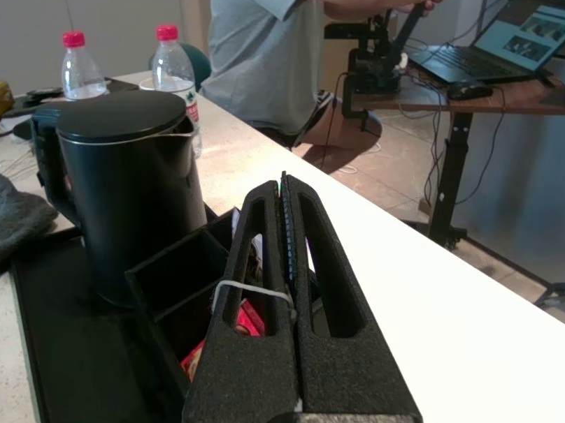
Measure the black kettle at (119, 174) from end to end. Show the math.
True size ≈ 16.6 cm
Edges: (107, 95), (134, 264)
Size in the image = √((134 - 107)² + (264 - 95)²) = 171 px
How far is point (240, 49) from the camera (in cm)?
118.9
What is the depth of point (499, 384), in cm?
35.4
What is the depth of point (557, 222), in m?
1.454
